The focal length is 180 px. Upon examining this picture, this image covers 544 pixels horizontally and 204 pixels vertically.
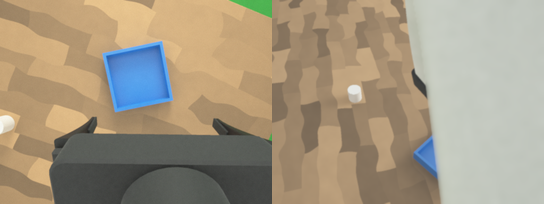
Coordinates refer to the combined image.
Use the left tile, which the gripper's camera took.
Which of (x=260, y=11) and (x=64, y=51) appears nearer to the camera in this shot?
(x=64, y=51)

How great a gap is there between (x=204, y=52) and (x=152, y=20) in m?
0.114

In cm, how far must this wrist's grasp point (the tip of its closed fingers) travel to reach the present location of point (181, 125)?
20.3

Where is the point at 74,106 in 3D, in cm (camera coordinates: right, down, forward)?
(-11.8, 0.9, 35.1)

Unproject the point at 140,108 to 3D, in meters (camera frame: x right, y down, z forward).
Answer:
(0.008, 0.012, 0.352)

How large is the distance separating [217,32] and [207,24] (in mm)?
23

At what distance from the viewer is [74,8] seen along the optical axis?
0.334 meters

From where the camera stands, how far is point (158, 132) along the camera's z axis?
35.7cm

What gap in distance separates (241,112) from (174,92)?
13.5 centimetres

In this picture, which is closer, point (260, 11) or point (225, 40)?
point (225, 40)

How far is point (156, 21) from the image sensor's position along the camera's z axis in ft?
1.107

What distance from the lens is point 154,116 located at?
1.162 ft

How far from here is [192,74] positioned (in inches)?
13.66

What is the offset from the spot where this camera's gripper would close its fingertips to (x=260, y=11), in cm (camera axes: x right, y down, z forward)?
(72.6, -56.0, 93.6)

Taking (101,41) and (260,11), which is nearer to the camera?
(101,41)

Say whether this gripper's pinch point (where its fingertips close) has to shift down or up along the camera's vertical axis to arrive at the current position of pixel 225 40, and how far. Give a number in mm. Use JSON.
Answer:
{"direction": "up", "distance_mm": 132}

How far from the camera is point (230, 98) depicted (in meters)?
0.352

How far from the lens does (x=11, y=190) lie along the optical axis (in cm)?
36.7

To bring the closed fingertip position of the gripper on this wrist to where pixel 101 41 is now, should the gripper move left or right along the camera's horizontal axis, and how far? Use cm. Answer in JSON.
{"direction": "left", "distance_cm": 8.2}

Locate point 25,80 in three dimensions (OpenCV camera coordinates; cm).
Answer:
(-20.8, -4.0, 34.6)

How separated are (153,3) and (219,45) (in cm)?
14.3

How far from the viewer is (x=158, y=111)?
0.353 metres

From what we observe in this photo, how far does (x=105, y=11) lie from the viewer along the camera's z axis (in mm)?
335

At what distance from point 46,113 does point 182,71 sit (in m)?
0.272

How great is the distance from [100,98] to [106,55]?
0.081 m
